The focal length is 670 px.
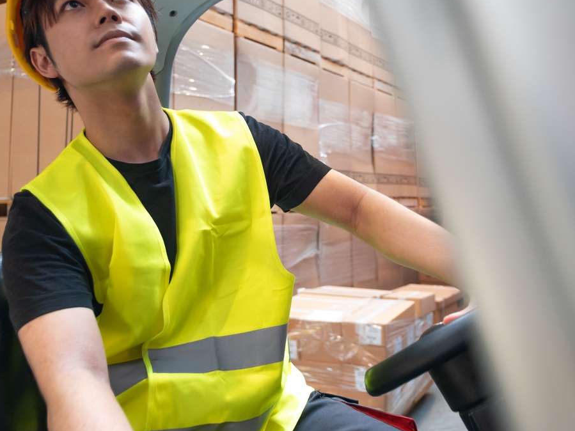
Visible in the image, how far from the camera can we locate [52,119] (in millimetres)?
3034

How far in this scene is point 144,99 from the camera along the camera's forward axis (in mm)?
1338

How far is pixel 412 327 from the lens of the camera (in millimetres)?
3411

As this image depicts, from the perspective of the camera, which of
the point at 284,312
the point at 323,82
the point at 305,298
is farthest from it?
the point at 323,82

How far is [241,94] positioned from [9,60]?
45.0 inches

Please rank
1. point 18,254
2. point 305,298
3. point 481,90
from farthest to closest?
point 305,298 → point 18,254 → point 481,90

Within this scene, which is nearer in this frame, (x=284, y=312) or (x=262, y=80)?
(x=284, y=312)

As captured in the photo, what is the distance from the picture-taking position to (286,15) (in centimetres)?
393

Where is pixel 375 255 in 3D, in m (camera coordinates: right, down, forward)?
(0.66, 0.29, 5.04)

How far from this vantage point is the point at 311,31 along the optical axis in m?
4.24

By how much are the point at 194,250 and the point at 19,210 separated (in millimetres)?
305

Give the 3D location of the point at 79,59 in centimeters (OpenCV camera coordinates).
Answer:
(-41, -31, 129)

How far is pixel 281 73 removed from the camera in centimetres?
379

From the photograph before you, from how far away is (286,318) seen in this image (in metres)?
1.31

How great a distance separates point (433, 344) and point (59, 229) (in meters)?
0.64

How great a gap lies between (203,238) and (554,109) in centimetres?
105

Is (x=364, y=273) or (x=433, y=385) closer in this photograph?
(x=433, y=385)

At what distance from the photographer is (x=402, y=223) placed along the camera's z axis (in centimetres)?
129

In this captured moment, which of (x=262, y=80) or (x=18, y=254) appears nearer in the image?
(x=18, y=254)

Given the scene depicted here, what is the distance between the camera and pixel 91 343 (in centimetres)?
100

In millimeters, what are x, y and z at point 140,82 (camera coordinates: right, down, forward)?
(-291, -267, 1306)

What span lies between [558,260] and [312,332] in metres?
2.96

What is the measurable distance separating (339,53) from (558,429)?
15.2 feet
